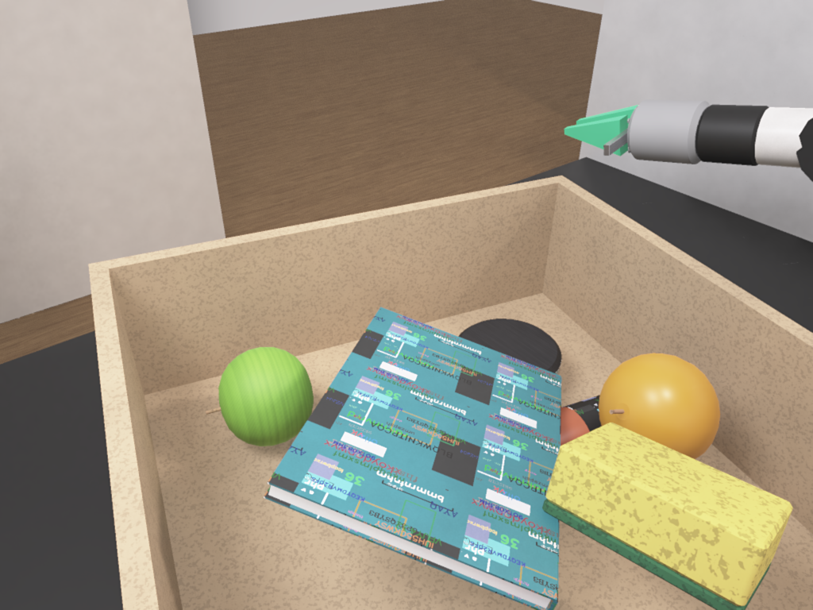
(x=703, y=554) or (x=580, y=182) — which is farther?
(x=580, y=182)

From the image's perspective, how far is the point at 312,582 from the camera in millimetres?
393

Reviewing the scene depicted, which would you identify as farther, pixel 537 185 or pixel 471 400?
pixel 537 185

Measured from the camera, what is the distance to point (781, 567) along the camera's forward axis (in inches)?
15.91

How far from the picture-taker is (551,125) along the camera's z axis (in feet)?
9.77

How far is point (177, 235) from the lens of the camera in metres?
1.88

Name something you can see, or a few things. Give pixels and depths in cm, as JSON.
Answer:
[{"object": "book", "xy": [436, 457], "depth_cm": 35.4}]

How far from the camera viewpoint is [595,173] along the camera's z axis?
0.91 metres

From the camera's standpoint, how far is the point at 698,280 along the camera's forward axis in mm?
465

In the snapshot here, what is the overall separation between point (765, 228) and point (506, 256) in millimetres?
375

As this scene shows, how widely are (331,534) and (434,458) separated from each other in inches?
4.41

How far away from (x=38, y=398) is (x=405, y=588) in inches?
13.22

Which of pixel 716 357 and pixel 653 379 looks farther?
pixel 716 357

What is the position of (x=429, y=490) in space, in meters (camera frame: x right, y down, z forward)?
(0.011, 0.092, 0.330)

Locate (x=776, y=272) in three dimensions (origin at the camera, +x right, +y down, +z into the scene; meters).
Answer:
(0.389, -0.034, 0.698)

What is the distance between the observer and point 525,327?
1.798ft

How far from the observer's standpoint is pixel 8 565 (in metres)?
0.40

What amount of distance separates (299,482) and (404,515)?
0.05 meters
